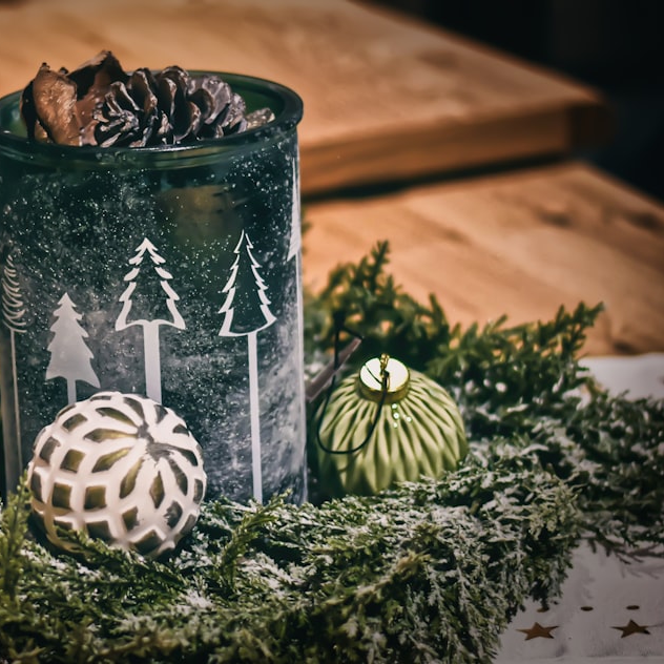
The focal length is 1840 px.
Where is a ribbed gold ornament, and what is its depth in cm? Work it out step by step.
Location: (394, 436)
Opposite edges: (310, 455), (457, 407)
Size in pixels = √((457 - 310)² + (455 - 407)²) = 155 px
Physical size ≈ 5.0 cm
Depth = focal length · physical size / size in pixels = 1840 · 5.0 / 155 = 59.4 cm
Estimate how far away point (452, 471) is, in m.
0.598
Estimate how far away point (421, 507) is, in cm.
57.9
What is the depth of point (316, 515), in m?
0.571
